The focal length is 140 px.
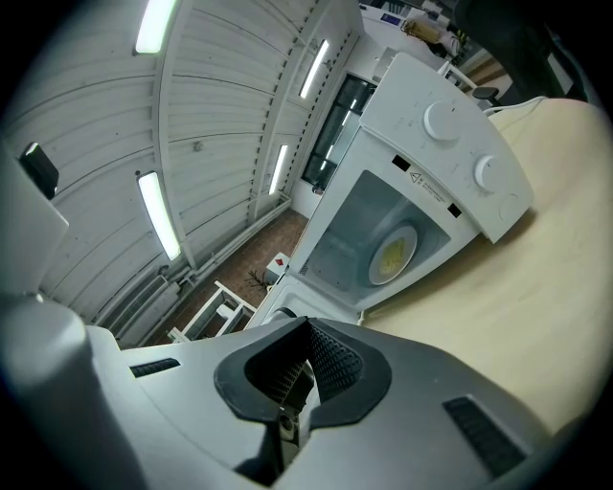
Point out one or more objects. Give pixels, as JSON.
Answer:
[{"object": "plate", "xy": [395, 255]}]

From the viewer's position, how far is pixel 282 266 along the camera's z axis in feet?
10.41
